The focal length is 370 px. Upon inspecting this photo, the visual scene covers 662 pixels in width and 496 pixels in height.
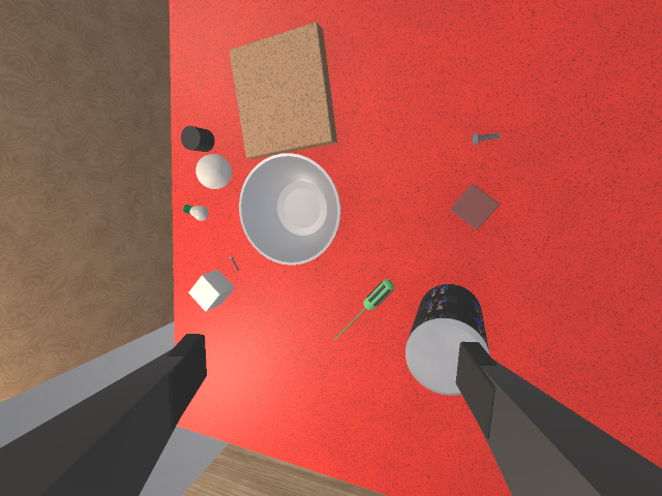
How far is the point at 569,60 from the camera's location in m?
0.34

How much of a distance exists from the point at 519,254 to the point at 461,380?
30.4 cm

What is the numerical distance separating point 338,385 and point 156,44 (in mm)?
839

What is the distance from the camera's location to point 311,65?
1.300 feet

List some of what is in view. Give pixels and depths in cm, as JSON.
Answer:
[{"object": "ball", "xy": [213, 171], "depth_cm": 43.5}, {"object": "box", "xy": [283, 92], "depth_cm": 41.1}, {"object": "cube", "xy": [475, 207], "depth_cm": 35.3}, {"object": "can", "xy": [443, 336], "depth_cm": 29.2}, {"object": "bolt", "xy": [484, 137], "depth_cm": 36.3}, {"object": "bowl", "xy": [290, 209], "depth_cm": 44.8}]

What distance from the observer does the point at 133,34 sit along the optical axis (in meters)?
0.78

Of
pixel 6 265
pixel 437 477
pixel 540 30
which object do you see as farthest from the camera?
pixel 6 265

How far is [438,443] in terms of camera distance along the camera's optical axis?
0.44 meters

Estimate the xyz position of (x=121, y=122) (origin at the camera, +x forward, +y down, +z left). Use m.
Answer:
(0.772, -0.264, 0.440)

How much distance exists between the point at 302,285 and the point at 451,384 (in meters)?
0.22

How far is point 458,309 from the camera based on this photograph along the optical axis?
1.043 ft

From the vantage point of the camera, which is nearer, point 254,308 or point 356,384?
point 356,384

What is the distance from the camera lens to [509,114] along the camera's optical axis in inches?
14.19

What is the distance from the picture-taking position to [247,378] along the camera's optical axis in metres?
0.51

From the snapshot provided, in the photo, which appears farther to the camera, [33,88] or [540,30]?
[33,88]

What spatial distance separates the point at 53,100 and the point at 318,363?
0.64 m

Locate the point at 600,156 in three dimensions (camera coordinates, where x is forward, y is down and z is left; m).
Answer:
(0.341, -0.085, -0.251)

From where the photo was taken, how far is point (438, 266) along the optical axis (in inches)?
15.95
